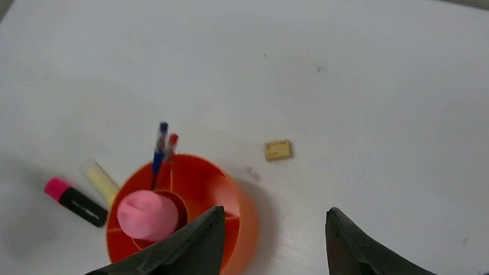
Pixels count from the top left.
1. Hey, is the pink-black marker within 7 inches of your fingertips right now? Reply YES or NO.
NO
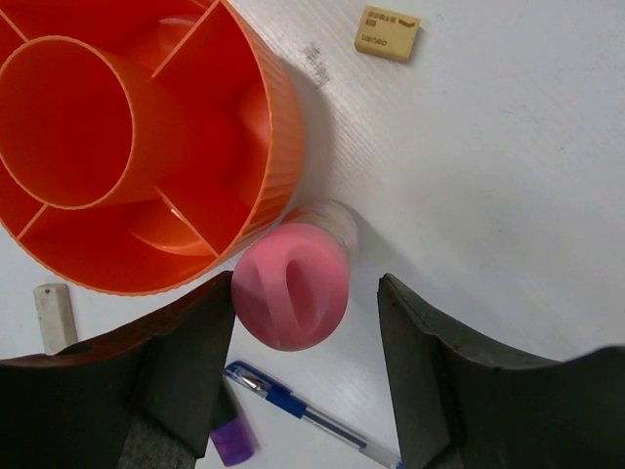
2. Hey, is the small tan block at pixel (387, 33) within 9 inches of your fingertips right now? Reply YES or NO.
YES
